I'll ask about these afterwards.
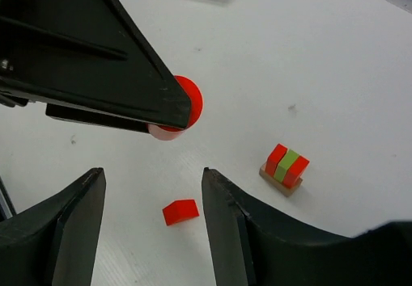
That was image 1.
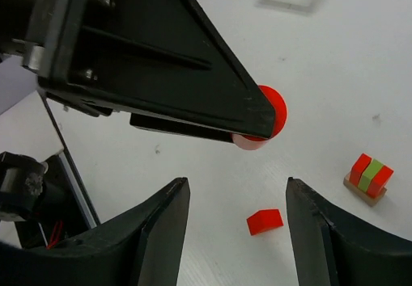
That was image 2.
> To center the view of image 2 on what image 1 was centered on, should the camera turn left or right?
Right
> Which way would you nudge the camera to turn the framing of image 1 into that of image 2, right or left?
Left
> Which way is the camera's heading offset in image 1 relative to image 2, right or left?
Right
